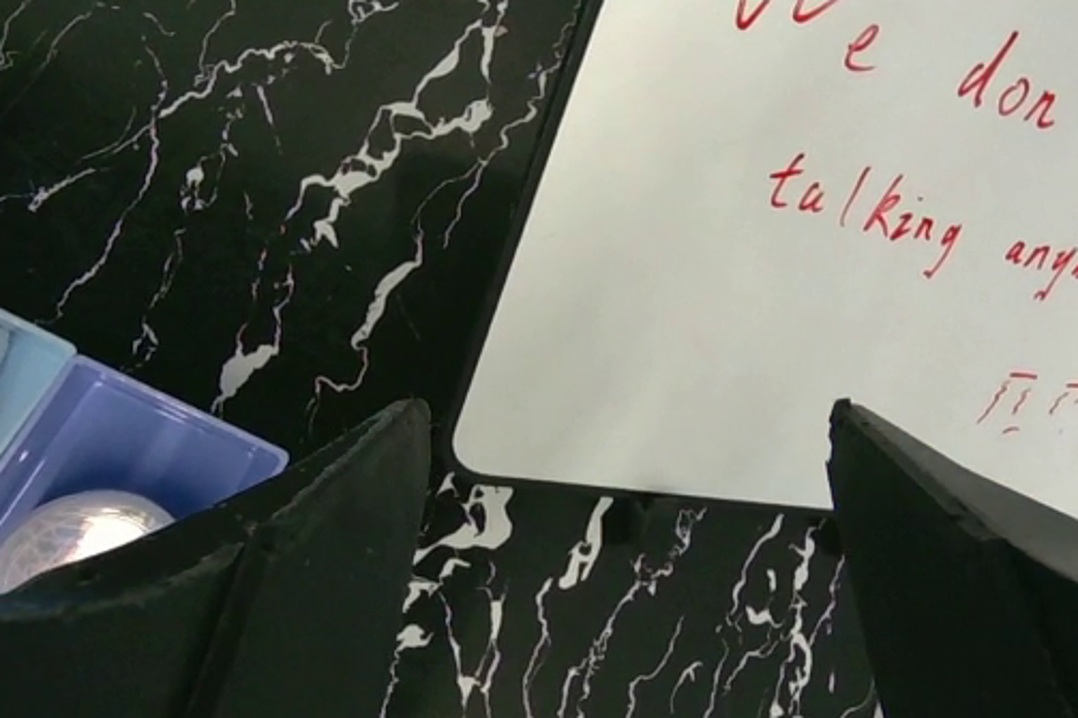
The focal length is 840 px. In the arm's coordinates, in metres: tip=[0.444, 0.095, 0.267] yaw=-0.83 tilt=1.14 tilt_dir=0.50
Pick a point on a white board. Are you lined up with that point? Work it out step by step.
White board: pixel (680, 328)
Going straight down, the gripper lands at: (370, 472)
Offset right in the image ≈ 0.111 m
Offset up in the image ≈ 0.058 m
Image right, in the arm's axes = (cos(yaw), sin(yaw)) = (cos(-0.83), sin(-0.83)) = (0.675, -0.738)
Image up, in the arm's axes = (-sin(yaw), cos(yaw)) = (0.738, 0.675)
Move = offset right × image right + offset up × image up = 0.111 × (0.675, -0.738) + 0.058 × (0.738, 0.675) = (0.118, -0.043) m
Goal = tip + move = (0.444, 0.095) + (0.118, -0.043) = (0.562, 0.052) m
Distance to move = √(0.118² + (-0.043)²) = 0.126 m
Lined up (within 0.02 m)? 0.126 ≥ 0.02, so no
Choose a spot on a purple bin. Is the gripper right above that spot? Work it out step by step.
Purple bin: pixel (103, 434)
Going straight down, the gripper lands at: (370, 472)
Offset right in the image ≈ -0.103 m
Offset up in the image ≈ 0.014 m
Image right, in the arm's axes = (cos(yaw), sin(yaw)) = (cos(-0.83), sin(-0.83)) = (0.675, -0.738)
Image up, in the arm's axes = (-sin(yaw), cos(yaw)) = (0.738, 0.675)
Move = offset right × image right + offset up × image up = -0.103 × (0.675, -0.738) + 0.014 × (0.738, 0.675) = (-0.059, 0.085) m
Goal = tip + move = (0.444, 0.095) + (-0.059, 0.085) = (0.385, 0.180) m
Distance to move = √((-0.059)² + 0.085²) = 0.103 m
Lined up (within 0.02 m)? 0.103 ≥ 0.02, so no
